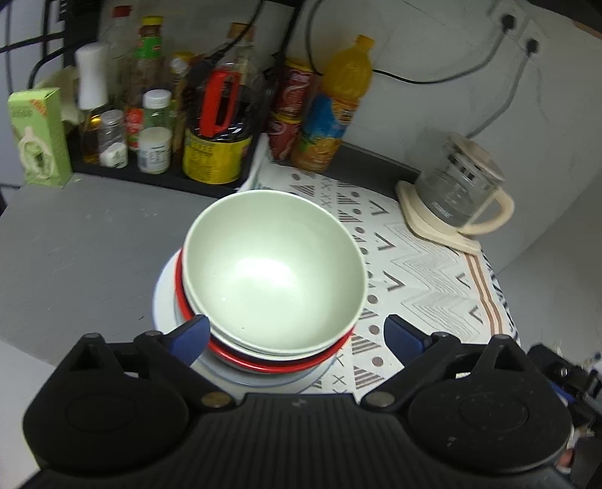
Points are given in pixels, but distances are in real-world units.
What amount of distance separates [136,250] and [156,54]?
27.7 cm

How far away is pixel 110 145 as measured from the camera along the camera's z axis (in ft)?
1.08

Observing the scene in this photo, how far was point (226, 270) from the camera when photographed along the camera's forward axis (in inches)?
10.09

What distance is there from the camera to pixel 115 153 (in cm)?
34.2

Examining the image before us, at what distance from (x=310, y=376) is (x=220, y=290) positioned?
121mm

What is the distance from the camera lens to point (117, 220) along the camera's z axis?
33.0 centimetres

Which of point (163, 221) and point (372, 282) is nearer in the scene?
point (163, 221)

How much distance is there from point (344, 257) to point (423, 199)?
341 millimetres

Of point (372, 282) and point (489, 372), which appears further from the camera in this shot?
point (372, 282)

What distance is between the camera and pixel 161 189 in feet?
1.27

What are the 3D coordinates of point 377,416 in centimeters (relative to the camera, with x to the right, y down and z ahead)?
(1.7, 3.7, 5.3)

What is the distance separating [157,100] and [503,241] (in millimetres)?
1114

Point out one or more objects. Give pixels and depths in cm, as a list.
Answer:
- grey counter (82, 245): 29.0 cm
- white flat plate (166, 300): 25.8 cm
- pale green round bowl (274, 275): 27.7 cm
- red-rimmed dish (263, 363): 18.9 cm

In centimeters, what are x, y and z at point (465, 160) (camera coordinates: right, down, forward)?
(29.2, -16.2, 41.3)

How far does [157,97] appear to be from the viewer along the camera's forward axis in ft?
0.98

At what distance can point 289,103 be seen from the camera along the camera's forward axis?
432 millimetres

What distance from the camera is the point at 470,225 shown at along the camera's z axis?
1.720ft

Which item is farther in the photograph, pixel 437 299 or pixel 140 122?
pixel 437 299
